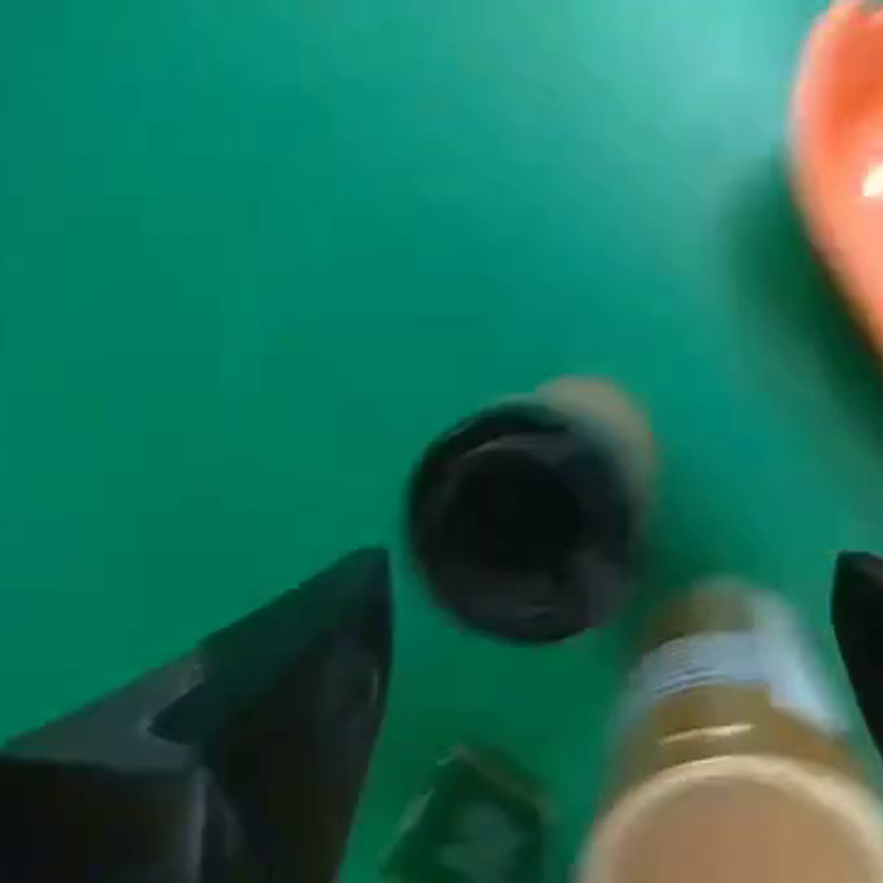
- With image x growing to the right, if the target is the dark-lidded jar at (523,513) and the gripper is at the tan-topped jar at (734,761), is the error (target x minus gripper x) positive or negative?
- negative
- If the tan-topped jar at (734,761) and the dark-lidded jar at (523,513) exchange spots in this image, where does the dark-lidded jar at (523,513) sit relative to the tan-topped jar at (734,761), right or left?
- right
